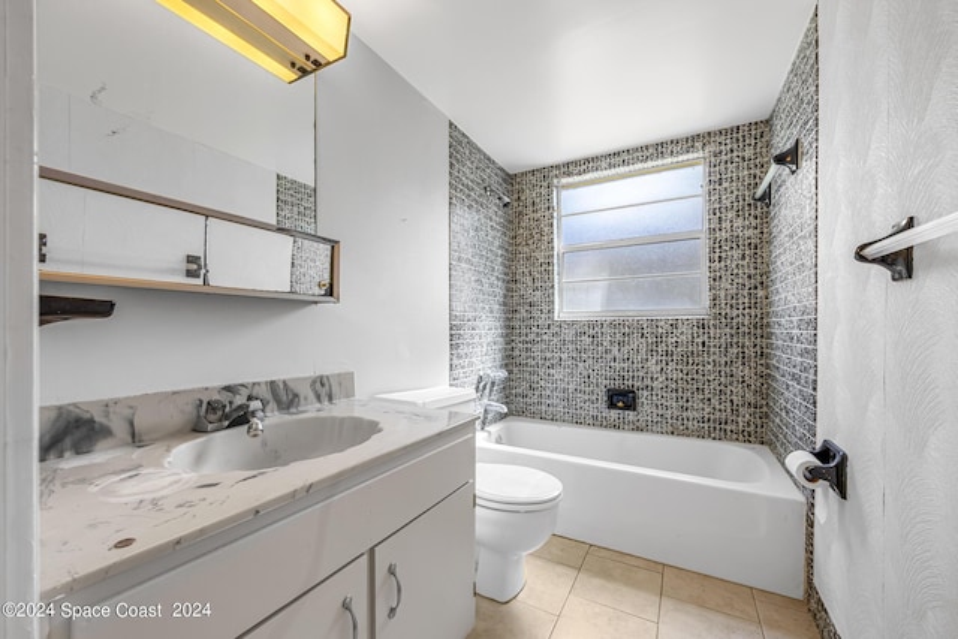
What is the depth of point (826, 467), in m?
1.098
